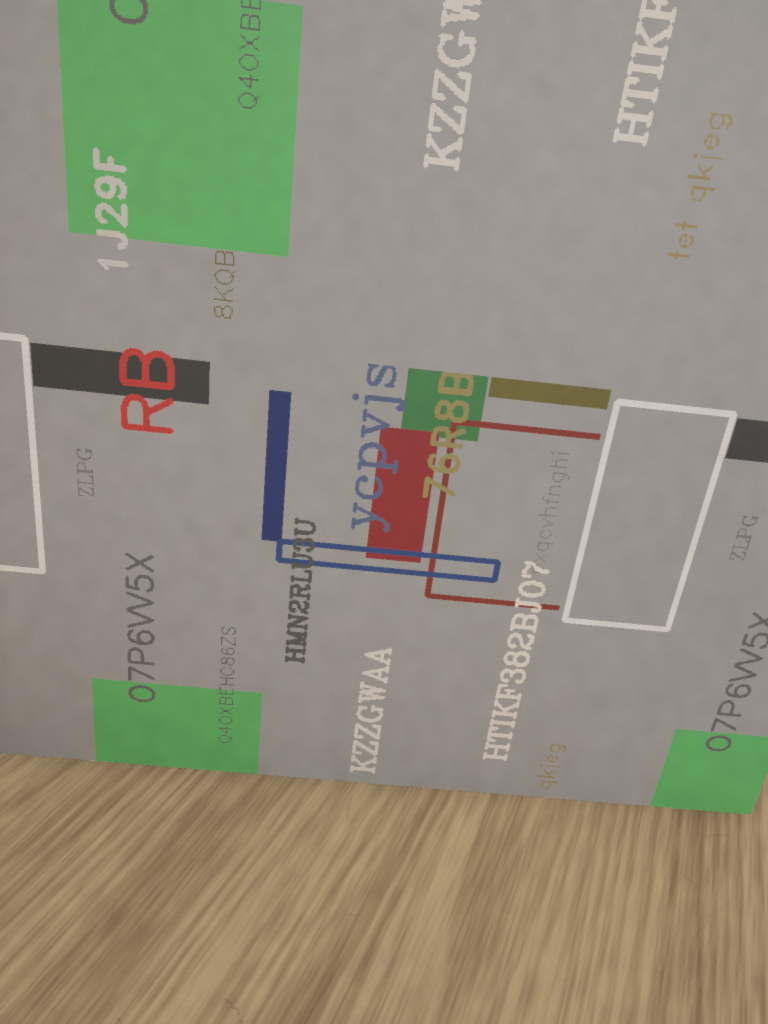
Given the spot at (663,243) and the spot at (278,528), return the one farther from the camera.

the spot at (278,528)

Given the spot at (724,774) and the spot at (1,228), return the one farther from the camera.

the spot at (724,774)

Given the spot at (623,769) and the spot at (317,327), return the one farther from the camera.

the spot at (623,769)

Estimate the distance between the camera and the spot at (81,1023).

14.5 cm

If I drew a straight line from the spot at (623,769) to the spot at (278,528), how long would it be?

10.4 cm

Checking: how far is the spot at (663,243) from the spot at (81,1023)?

17.3 cm

